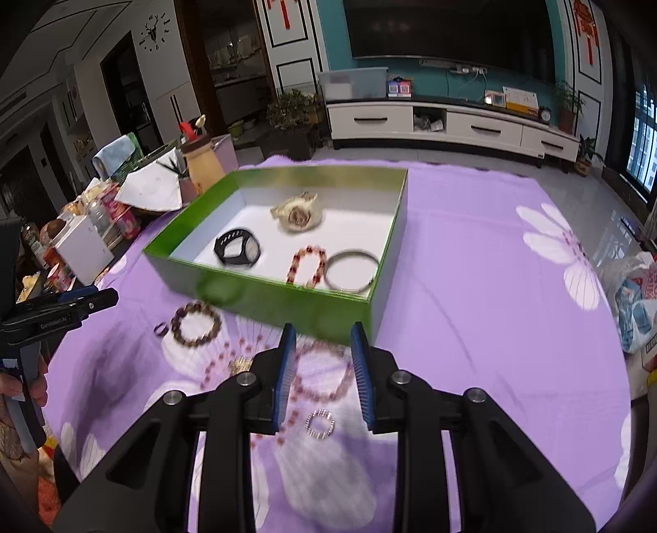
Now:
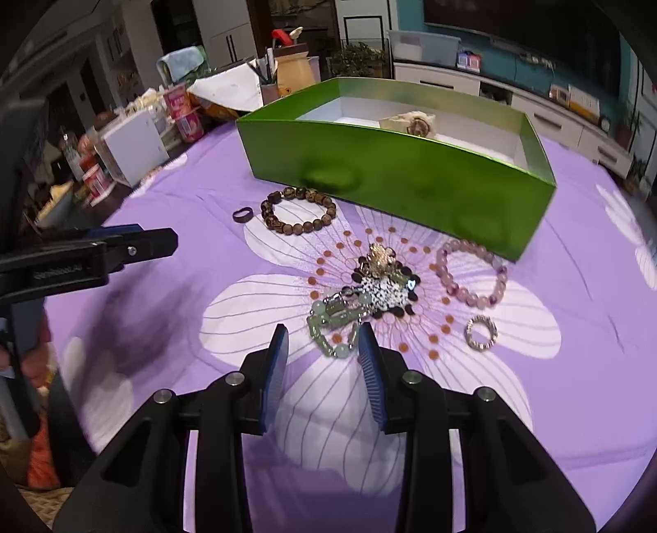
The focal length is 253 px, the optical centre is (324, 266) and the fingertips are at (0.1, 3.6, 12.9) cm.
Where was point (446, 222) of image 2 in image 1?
[305, 324]
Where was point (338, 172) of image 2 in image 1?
[222, 290]
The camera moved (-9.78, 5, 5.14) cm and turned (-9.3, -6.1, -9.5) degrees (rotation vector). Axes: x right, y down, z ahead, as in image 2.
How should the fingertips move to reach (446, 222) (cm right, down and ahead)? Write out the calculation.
In image 1: (305, 324)
Lens distortion: too large to triangulate
Depth ≈ 17.3 cm
Right of the camera ≈ 9.1 cm
Down from the camera ≈ -3.3 cm
Offset = (right, down, depth) − fingertips = (9.1, -3.3, 17.3) − (0.1, 3.6, 12.9) = (9.0, -6.9, 4.4) cm
Between the fingers? no
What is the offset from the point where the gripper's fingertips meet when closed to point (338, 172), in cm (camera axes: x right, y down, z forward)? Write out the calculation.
In image 1: (222, 290)
Lens distortion: too large to triangulate
Depth ≈ 19.8 cm
Right of the camera ≈ 1.2 cm
Down from the camera ≈ -7.7 cm
Offset = (right, down, depth) − fingertips = (1.2, -7.7, 19.8) − (0.1, 3.6, 12.9) = (1.1, -11.3, 6.9) cm
Between the fingers? no
